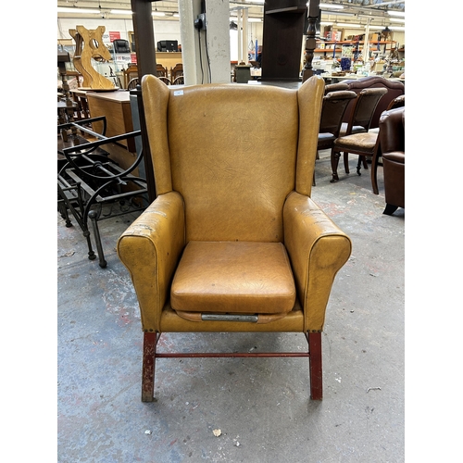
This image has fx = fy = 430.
Query: the chair backrest at x=232, y=153 vs the leather seat cushion at x=233, y=278, which is further away
Result: The chair backrest.
Query: the brown leather armchair at x=231, y=219 vs the chair armrest at x=154, y=255, which is further away
Result: The brown leather armchair.
Query: the dark wooden dining chair at x=359, y=137 vs the surface at x=293, y=316, which is further away
Result: The dark wooden dining chair at x=359, y=137.
